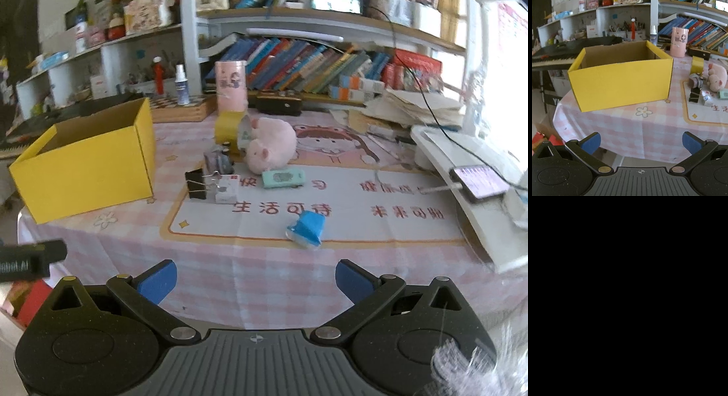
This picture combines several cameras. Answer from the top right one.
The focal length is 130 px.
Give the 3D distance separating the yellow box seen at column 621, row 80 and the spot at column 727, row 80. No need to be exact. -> 451 mm
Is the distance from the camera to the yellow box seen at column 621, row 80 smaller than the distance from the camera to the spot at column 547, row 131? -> yep
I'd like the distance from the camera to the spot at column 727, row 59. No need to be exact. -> 603 mm
